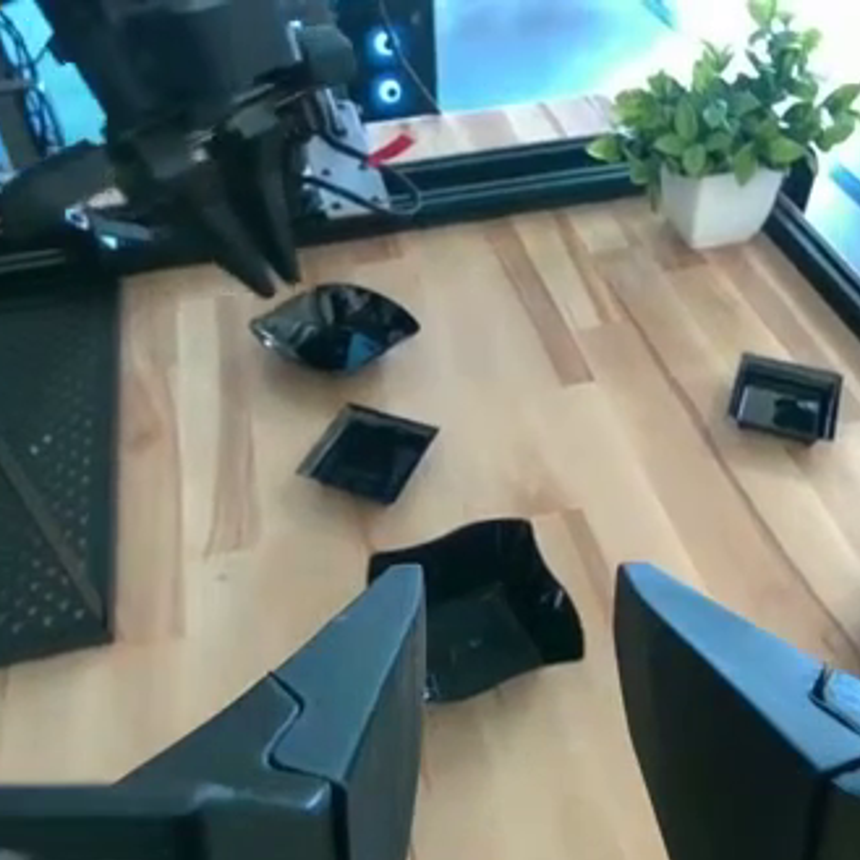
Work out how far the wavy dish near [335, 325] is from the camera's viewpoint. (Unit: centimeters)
56.0 cm
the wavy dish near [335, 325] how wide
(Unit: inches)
3.2 in
